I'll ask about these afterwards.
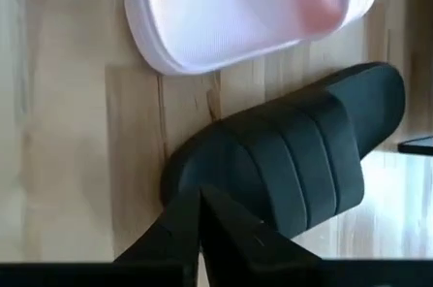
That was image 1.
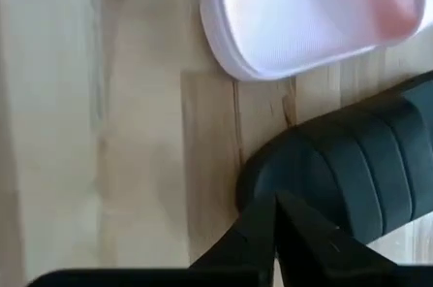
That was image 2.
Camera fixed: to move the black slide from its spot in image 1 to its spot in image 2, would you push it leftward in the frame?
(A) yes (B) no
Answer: B
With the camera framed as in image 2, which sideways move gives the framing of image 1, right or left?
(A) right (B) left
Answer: A
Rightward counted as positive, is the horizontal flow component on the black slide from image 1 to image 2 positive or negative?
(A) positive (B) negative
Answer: A
